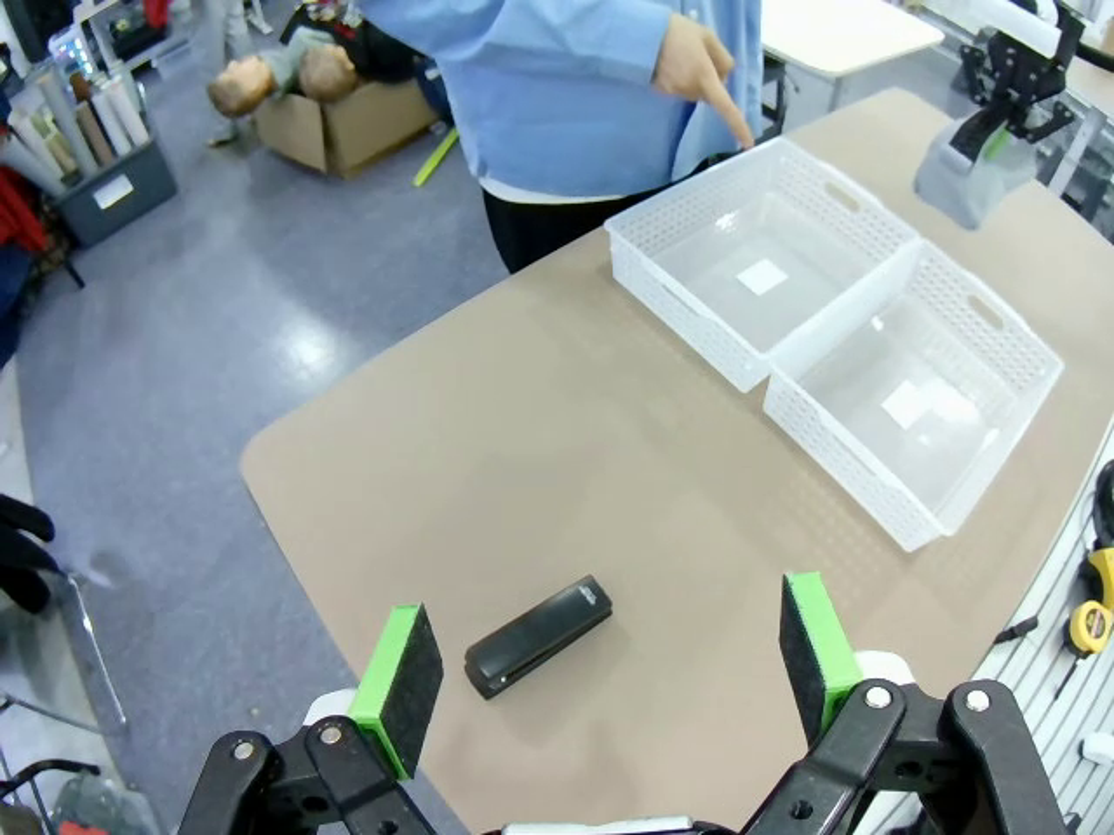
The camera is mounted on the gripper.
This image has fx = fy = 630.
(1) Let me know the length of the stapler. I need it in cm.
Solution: 11.5
